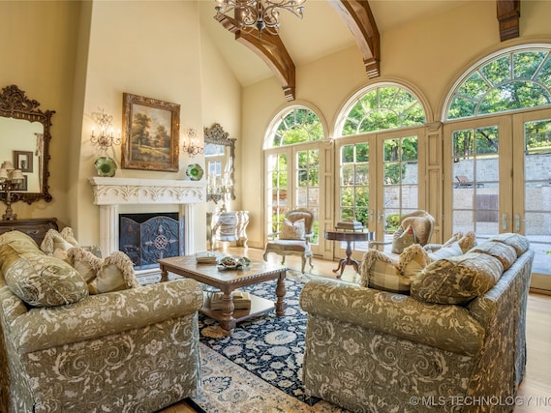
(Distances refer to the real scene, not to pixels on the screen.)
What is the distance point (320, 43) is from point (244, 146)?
110 inches

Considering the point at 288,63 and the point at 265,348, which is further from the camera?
the point at 288,63

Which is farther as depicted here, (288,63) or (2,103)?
(288,63)

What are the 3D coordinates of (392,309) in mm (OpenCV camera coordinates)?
(532, 470, 1495)

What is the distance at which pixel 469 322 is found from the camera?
4.29 feet

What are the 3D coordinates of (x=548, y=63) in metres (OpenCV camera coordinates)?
(3.27, -1.71, 3.93)

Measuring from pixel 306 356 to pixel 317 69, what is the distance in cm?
551

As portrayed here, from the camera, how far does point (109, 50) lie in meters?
4.92

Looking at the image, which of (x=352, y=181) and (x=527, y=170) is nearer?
(x=527, y=170)

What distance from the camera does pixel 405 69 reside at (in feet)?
16.4

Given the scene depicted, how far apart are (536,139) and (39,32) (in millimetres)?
7087

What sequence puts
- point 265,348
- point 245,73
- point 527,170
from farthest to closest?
1. point 245,73
2. point 527,170
3. point 265,348

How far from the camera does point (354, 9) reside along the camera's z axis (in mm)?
4850

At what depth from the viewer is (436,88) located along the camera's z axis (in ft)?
15.3

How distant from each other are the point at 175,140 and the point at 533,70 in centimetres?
515

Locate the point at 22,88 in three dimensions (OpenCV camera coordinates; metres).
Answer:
(-3.78, -1.77, 4.95)

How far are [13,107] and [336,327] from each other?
220 inches

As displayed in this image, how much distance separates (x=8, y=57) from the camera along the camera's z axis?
189 inches

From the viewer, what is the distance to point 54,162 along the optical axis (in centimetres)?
522

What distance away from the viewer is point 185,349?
5.94ft

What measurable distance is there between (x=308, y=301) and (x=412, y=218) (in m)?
2.84

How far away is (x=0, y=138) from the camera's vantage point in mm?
4776

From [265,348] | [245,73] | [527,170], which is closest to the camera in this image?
[265,348]
